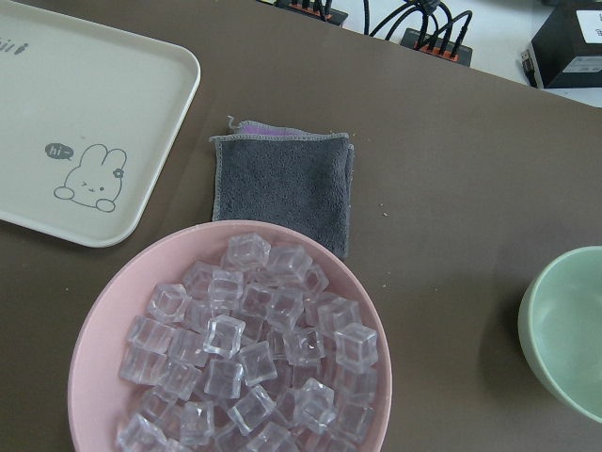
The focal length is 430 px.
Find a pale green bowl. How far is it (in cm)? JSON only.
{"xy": [561, 306], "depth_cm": 37.0}
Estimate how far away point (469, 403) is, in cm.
36.0
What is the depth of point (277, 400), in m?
0.307
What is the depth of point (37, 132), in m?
0.423
